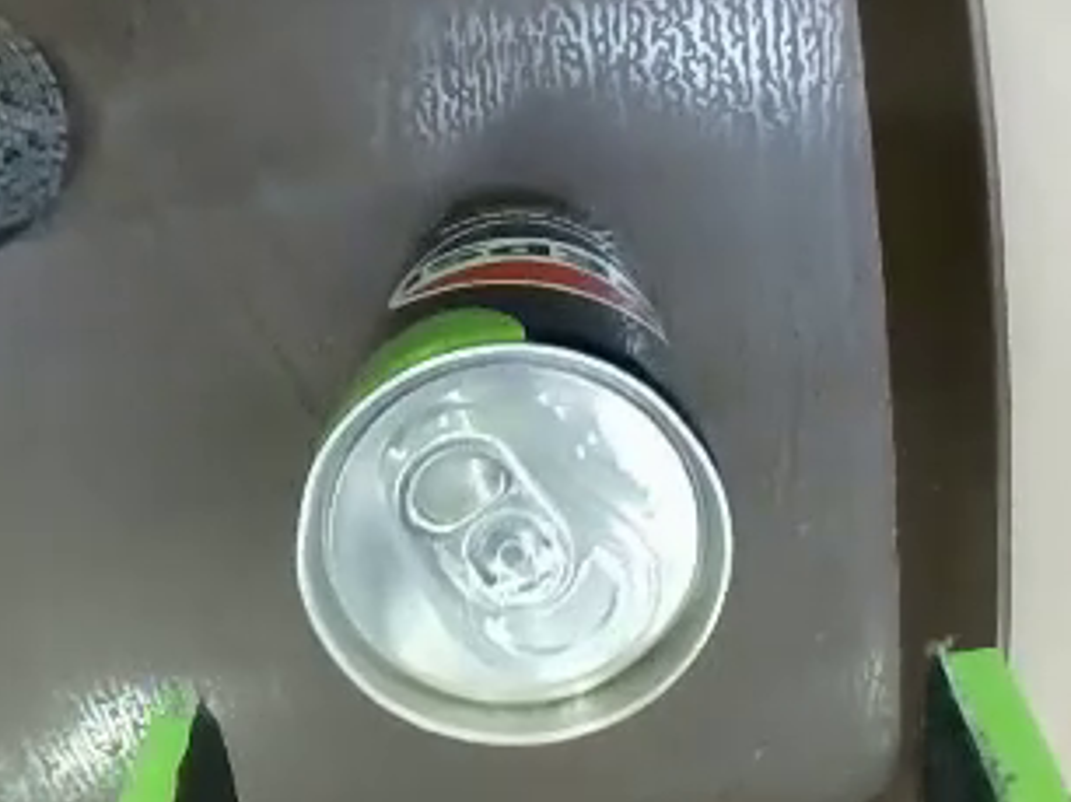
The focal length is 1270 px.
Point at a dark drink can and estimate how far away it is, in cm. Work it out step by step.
Position in the image: (516, 506)
Opposite edges: (352, 403), (728, 575)
Apparent size = √((728 - 352)² + (575 - 403)²) = 413 px
Real size ≈ 4.8 cm
Distance from the camera = focal length · real size / apparent size = 1270 · 4.8 / 413 = 14.8 cm
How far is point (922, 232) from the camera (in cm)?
24.8
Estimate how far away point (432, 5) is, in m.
0.246
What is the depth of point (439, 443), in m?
0.143
